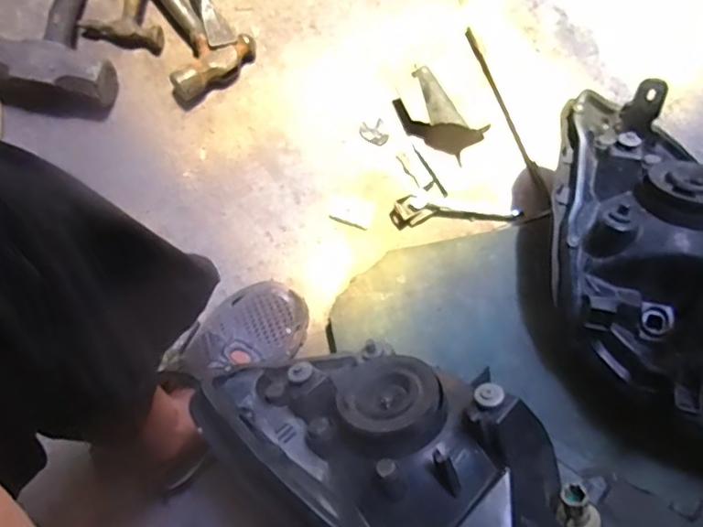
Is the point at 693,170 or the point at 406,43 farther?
the point at 406,43

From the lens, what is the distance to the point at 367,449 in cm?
42.5

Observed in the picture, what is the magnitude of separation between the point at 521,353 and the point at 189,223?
0.435m

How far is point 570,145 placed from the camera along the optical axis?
0.605 m

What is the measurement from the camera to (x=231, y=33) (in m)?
0.732

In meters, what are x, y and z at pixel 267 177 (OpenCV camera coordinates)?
(-0.110, -0.112, 0.716)

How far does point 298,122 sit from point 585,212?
1.249 feet

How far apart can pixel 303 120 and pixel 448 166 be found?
204mm

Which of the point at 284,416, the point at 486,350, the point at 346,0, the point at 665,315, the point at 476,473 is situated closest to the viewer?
the point at 476,473

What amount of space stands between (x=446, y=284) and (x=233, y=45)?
417mm

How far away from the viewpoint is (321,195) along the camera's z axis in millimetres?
714

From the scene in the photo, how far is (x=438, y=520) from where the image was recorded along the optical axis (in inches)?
16.15

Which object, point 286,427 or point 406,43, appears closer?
point 286,427

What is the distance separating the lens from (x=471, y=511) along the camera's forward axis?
16.13 inches

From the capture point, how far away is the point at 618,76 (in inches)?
30.55

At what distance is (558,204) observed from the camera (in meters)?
0.582

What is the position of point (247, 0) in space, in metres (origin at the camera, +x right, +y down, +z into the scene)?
(-0.146, -0.371, 0.771)

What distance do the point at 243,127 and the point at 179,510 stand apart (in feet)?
1.565

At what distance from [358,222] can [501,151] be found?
221 millimetres

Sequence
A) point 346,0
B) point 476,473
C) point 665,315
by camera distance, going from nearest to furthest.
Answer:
point 476,473 → point 665,315 → point 346,0

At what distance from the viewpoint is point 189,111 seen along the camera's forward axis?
0.730m

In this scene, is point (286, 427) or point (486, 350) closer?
point (286, 427)

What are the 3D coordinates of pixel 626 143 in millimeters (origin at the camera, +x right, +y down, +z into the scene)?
(287, -126, 571)
